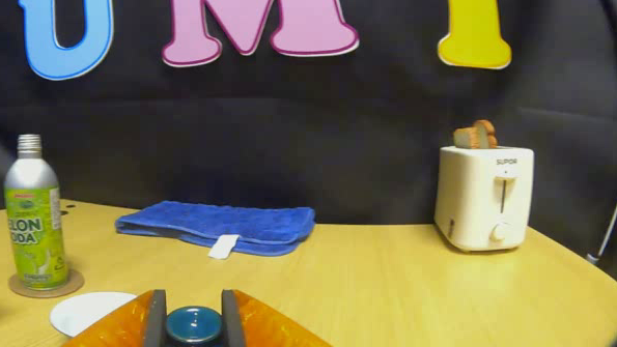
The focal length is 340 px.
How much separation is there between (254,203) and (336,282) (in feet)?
1.088

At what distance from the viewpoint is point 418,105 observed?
572mm

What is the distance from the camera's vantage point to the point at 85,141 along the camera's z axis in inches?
26.56

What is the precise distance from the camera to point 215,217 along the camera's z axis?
62.6 centimetres

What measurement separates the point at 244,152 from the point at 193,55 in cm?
24.4

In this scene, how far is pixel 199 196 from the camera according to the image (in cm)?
69.4

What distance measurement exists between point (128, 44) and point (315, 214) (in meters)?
0.578

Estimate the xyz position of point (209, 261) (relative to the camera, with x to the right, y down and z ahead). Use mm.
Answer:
(-137, 150, 460)

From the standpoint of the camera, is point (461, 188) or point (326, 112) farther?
point (326, 112)

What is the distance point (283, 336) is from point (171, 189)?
66.1cm

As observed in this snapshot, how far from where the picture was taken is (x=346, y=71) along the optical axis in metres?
0.569

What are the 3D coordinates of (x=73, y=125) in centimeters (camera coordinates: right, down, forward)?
(-57.6, -13.2, 66.4)

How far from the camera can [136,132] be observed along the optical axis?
2.151ft

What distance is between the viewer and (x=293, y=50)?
56.3 cm

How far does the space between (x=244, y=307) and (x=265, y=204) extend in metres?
0.556

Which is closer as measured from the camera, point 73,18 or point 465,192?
point 465,192

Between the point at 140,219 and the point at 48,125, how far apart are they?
437mm

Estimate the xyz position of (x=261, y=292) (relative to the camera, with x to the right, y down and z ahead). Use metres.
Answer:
(-0.046, 0.159, 0.368)

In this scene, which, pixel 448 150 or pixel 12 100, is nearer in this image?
pixel 448 150

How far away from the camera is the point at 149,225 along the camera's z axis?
0.567 metres

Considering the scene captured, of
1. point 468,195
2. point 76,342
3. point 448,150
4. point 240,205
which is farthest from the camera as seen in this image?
point 240,205

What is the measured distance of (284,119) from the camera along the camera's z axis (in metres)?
0.614

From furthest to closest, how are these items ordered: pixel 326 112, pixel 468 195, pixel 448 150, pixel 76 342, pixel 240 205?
pixel 240 205
pixel 326 112
pixel 448 150
pixel 468 195
pixel 76 342
